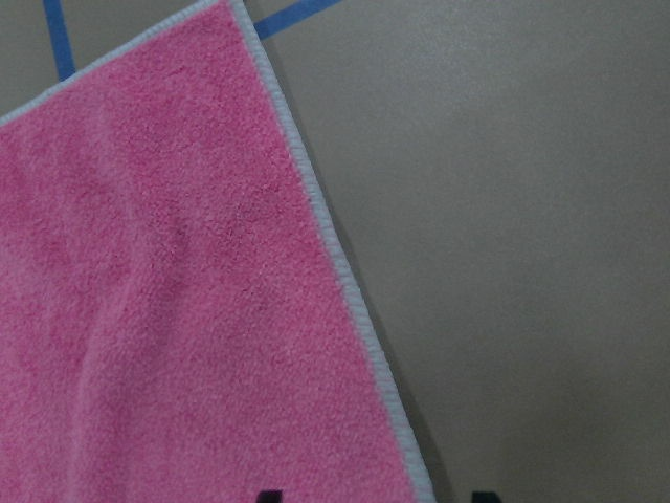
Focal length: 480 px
**Question:** please estimate depth for point (x=186, y=410)
(A) 631 mm
(B) 343 mm
(C) 186 mm
**Answer:** C

**Question:** Camera distance of point (x=29, y=356)?
(A) 208 mm
(B) 114 mm
**Answer:** A

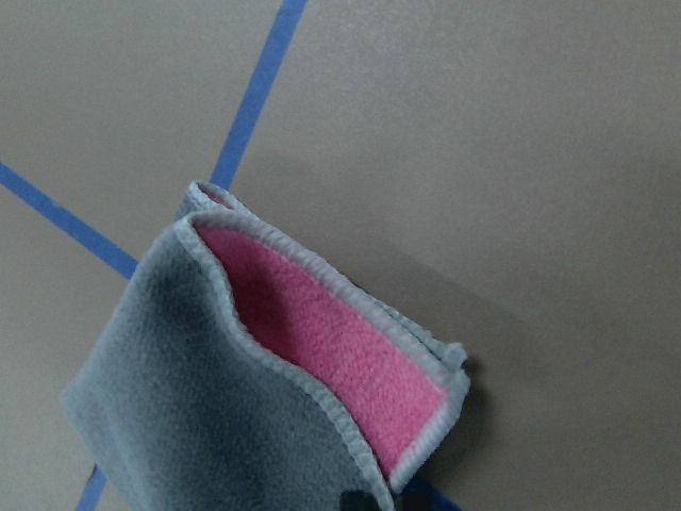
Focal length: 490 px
**Question:** please estimate depth for point (x=678, y=167)
(A) 1051 mm
(B) 262 mm
(C) 524 mm
(D) 130 mm
**Answer:** D

**Question:** Camera distance of point (x=334, y=263)?
(A) 272 mm
(B) 173 mm
**Answer:** B

